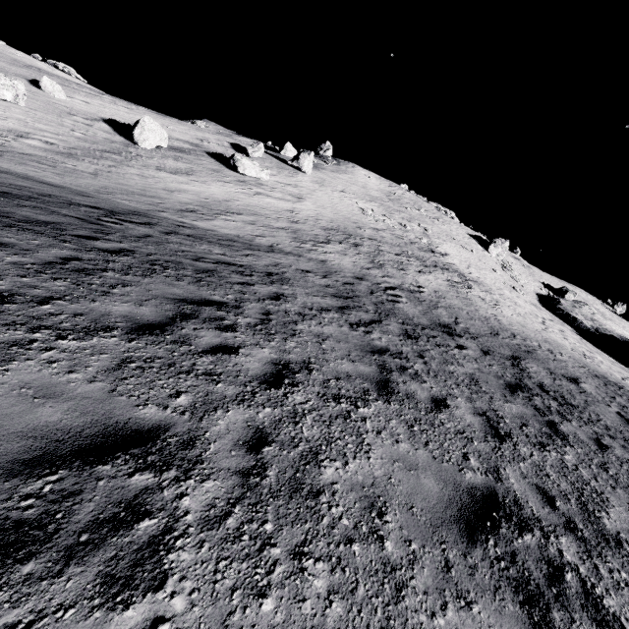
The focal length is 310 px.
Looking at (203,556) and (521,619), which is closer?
(203,556)

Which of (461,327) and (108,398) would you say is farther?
(461,327)

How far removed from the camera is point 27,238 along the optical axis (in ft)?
21.9

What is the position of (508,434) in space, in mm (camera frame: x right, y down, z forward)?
(3551, 2203, 5754)

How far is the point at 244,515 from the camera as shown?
8.70 ft

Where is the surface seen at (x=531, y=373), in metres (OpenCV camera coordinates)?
(7.02, 1.93, 10.19)

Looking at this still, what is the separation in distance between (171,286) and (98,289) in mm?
1467

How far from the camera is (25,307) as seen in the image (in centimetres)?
435

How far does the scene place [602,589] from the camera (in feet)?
10.6

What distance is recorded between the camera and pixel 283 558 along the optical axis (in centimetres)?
244

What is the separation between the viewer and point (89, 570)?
77.8 inches

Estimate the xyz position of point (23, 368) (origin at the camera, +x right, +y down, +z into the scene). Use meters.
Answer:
(-3.07, 0.57, 3.32)

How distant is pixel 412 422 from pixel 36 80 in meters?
41.6

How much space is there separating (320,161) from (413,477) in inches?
2354

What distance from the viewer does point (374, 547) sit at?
110 inches

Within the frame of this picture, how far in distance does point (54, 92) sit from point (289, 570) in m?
37.6

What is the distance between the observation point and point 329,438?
3.95 m

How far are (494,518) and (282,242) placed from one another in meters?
14.9

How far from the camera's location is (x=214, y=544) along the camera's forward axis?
236 cm

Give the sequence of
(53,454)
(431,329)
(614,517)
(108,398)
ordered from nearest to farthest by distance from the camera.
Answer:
1. (53,454)
2. (108,398)
3. (614,517)
4. (431,329)

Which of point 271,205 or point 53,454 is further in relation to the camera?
point 271,205

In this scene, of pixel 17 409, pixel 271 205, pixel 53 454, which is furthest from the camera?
pixel 271 205

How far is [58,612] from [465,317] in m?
15.8
